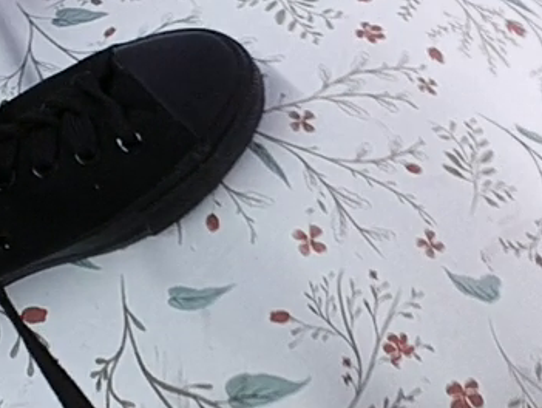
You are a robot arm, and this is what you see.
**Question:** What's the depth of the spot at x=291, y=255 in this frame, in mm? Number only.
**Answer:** 218

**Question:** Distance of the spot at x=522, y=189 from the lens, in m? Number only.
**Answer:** 0.245

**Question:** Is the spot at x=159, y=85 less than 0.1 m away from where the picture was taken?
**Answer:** No

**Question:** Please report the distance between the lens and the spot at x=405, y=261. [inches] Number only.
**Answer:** 8.7

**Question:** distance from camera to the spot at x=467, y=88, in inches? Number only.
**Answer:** 10.7

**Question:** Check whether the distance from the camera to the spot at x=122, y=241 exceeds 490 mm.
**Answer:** No

